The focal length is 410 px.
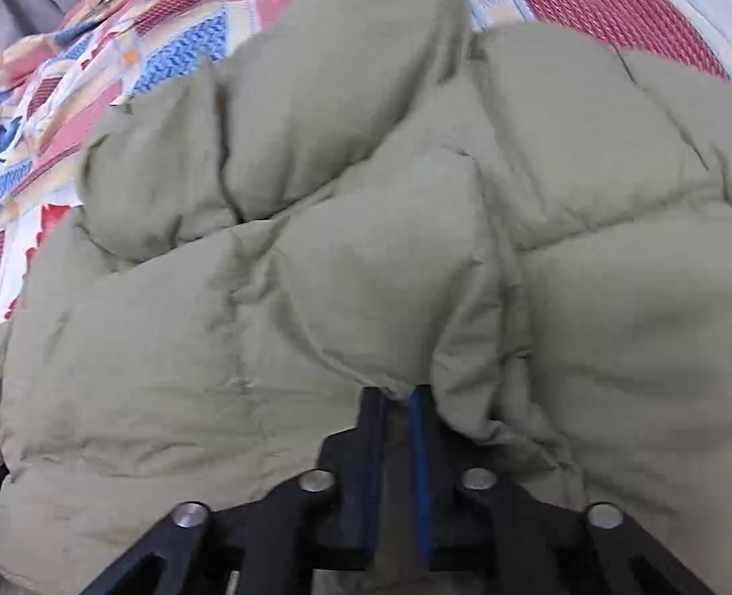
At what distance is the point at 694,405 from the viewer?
7.4 cm

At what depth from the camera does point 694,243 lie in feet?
0.277

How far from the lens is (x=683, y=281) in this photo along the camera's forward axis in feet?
0.274

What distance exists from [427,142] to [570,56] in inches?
2.46

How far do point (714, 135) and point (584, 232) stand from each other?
63 mm

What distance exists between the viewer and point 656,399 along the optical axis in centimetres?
7.9

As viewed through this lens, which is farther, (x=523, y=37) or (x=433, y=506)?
(x=523, y=37)

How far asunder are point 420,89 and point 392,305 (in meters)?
0.076

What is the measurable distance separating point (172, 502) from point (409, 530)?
83 millimetres

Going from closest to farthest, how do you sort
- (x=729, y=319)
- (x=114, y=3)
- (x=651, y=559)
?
(x=651, y=559), (x=729, y=319), (x=114, y=3)

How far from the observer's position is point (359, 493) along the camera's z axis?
0.250 ft

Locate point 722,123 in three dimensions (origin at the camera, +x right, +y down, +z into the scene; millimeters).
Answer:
(118, -59, 90)

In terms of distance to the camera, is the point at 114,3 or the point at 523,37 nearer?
the point at 523,37

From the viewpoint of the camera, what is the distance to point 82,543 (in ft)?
0.390

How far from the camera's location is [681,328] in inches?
3.18

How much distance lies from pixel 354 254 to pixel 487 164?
0.048 metres

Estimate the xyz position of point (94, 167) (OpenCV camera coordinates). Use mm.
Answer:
(-141, -66, 172)

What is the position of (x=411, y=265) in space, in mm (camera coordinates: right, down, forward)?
(12, -8, 107)

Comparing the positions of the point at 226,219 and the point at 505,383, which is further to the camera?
the point at 226,219

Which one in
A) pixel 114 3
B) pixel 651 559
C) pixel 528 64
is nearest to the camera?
pixel 651 559

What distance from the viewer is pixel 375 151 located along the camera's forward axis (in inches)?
5.33

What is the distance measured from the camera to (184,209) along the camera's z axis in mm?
158

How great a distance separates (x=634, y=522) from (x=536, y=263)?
0.229 ft
